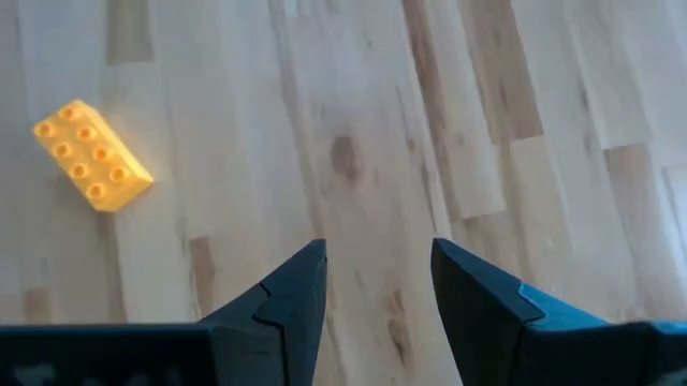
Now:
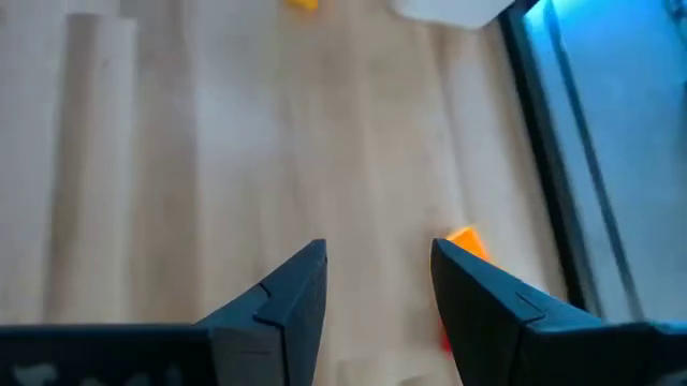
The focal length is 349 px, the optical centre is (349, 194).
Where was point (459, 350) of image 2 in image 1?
on the gripper
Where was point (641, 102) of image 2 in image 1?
out of view
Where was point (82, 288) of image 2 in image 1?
[452, 112]
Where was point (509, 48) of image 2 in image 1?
out of view
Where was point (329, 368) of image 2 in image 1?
[655, 176]
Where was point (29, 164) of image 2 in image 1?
[388, 15]
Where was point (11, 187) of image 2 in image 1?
[382, 34]
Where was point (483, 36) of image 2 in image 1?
out of view
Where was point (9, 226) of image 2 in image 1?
[390, 65]
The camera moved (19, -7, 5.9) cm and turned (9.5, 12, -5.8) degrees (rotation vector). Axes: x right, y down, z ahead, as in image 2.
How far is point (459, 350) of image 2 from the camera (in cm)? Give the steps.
In image 1: it moves with the camera, so can't triangulate
Estimated depth: about 8.5 cm
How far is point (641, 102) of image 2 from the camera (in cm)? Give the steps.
In image 1: out of view, so can't triangulate
Estimated depth: about 194.8 cm
